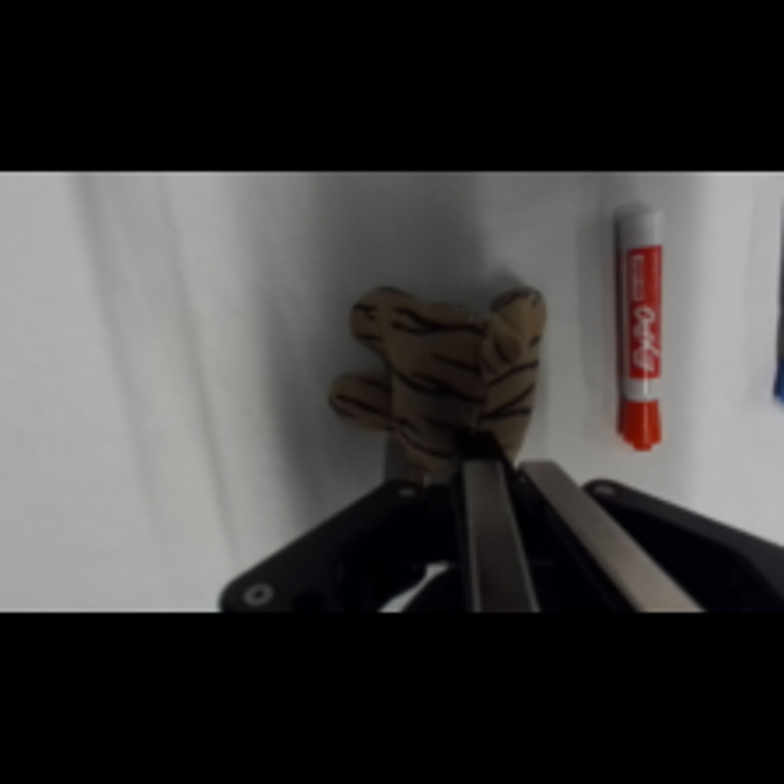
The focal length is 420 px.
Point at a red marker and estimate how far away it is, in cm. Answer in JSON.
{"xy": [642, 232], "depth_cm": 20.7}
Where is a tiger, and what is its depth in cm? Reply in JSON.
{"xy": [449, 372], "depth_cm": 16.6}
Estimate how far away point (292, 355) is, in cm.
22.0
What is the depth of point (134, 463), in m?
0.227
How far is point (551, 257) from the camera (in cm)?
21.8
